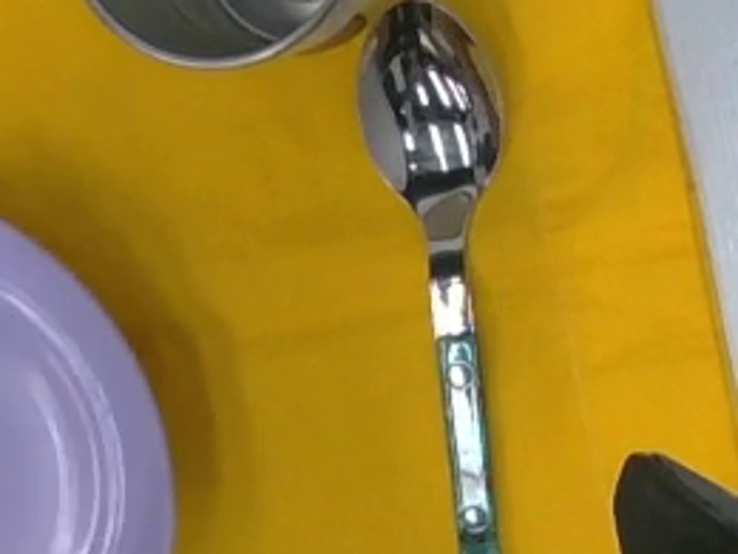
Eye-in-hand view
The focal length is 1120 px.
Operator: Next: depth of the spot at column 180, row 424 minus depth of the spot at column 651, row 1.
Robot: 0.049 meters.
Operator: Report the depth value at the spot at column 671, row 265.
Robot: 0.326 meters.
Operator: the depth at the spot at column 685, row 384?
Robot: 0.330 meters.
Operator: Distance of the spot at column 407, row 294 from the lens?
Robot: 0.344 meters.
